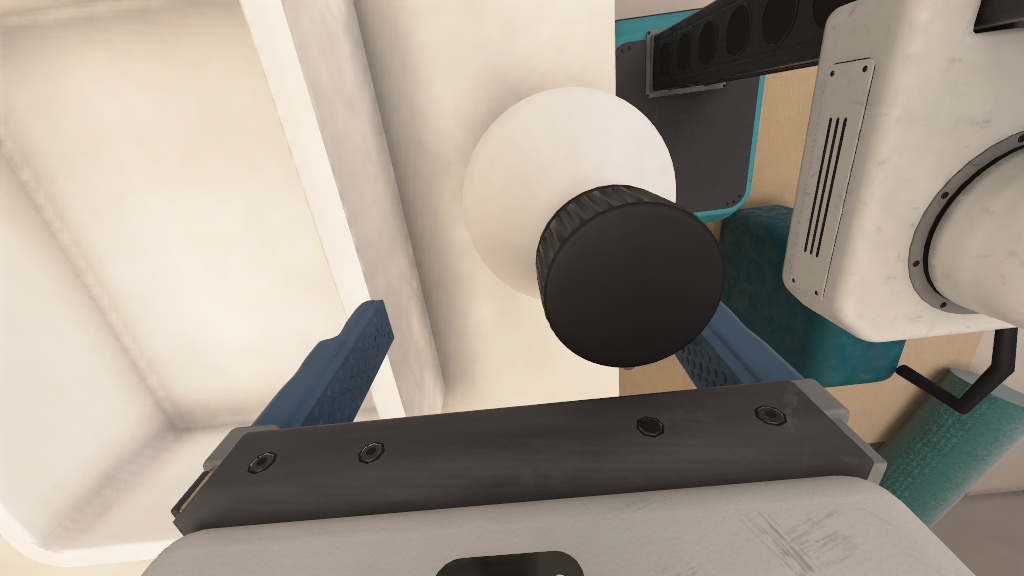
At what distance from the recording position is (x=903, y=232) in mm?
325

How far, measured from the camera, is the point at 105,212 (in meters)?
0.319

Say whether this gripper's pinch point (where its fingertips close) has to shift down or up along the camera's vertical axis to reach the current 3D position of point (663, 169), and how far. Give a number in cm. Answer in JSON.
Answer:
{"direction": "up", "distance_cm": 4.9}

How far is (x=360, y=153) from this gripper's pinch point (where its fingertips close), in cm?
16.0

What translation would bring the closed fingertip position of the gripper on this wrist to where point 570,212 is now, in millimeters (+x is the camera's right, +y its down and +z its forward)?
(11, -24, -79)

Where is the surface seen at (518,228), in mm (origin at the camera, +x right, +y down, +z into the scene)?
(2, -19, 122)

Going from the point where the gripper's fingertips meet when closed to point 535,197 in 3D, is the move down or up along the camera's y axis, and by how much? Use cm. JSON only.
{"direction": "up", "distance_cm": 3.5}

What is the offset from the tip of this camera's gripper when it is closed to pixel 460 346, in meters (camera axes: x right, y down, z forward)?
(-0.054, 0.052, 0.223)

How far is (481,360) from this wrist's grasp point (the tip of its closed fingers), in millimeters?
242

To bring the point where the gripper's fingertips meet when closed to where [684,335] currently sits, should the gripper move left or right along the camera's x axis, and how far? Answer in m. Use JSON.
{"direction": "right", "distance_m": 0.036}

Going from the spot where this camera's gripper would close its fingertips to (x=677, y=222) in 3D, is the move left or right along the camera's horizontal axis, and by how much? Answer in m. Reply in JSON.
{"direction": "right", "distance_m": 0.030}

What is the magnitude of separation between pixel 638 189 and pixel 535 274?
0.167ft

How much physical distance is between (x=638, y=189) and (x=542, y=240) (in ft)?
0.080

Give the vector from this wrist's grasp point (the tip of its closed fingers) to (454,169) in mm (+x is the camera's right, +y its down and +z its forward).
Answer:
(-49, -106, 154)

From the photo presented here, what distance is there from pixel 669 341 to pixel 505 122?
9.9 centimetres

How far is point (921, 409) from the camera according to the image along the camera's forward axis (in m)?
1.535

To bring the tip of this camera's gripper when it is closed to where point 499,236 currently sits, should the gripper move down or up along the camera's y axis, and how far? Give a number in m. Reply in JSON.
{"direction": "up", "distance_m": 0.026}

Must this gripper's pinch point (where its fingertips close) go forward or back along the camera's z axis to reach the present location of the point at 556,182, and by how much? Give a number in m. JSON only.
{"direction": "back", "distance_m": 0.051}

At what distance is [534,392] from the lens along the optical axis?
16.19 inches

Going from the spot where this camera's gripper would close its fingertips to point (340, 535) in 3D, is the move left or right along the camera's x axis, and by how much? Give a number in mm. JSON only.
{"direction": "left", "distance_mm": 27}
